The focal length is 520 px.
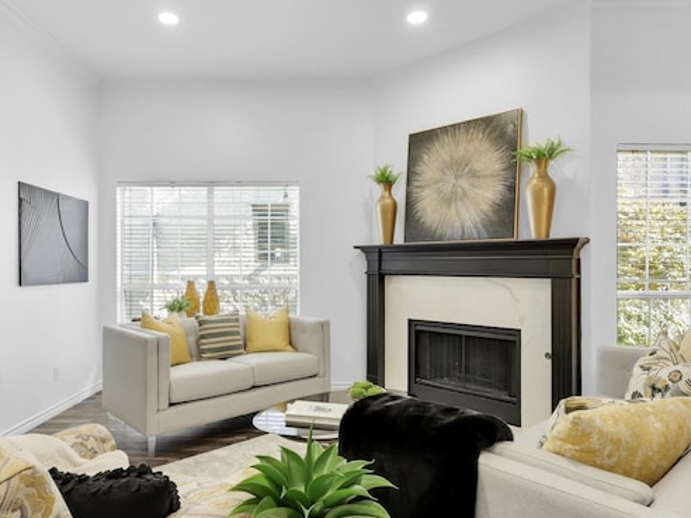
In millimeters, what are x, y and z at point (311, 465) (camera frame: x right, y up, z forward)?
(-75, -443, 1113)

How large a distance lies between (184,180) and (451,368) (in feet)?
9.86

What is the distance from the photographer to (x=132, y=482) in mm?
1151

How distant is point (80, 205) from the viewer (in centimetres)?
451

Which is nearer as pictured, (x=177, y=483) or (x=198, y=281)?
(x=177, y=483)

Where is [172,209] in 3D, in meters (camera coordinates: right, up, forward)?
(-1.68, 0.48, 4.99)

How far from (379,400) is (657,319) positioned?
3082mm

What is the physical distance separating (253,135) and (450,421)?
4.10 m

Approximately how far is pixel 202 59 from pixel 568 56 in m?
2.87

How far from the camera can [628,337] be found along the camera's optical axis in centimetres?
385

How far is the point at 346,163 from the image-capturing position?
5.03 m

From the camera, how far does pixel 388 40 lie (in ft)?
13.8

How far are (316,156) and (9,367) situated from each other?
3.10m

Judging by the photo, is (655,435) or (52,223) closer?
(655,435)

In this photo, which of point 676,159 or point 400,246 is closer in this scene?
point 676,159

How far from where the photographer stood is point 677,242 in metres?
3.86

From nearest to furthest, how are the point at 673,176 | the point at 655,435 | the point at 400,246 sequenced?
1. the point at 655,435
2. the point at 673,176
3. the point at 400,246

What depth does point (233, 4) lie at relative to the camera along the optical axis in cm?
356

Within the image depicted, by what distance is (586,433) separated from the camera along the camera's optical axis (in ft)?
4.40

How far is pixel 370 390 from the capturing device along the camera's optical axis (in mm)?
2535

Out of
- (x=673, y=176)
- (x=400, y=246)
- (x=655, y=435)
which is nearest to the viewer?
(x=655, y=435)

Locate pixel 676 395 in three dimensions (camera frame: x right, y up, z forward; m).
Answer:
(1.20, -0.50, 1.98)

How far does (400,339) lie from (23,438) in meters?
3.54
